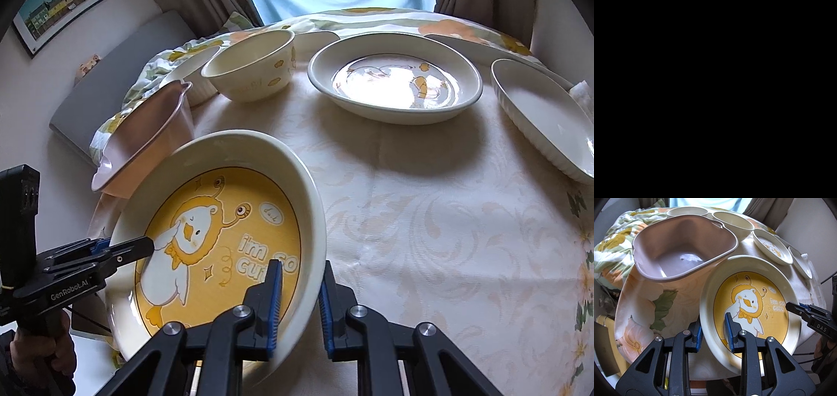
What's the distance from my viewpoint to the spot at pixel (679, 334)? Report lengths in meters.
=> About 0.073 m.
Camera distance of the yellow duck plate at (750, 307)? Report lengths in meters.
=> Maybe 0.139 m.
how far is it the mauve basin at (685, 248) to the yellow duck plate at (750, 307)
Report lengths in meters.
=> Approximately 0.174 m.
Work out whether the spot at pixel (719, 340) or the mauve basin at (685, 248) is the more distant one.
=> The mauve basin at (685, 248), it's more distant.
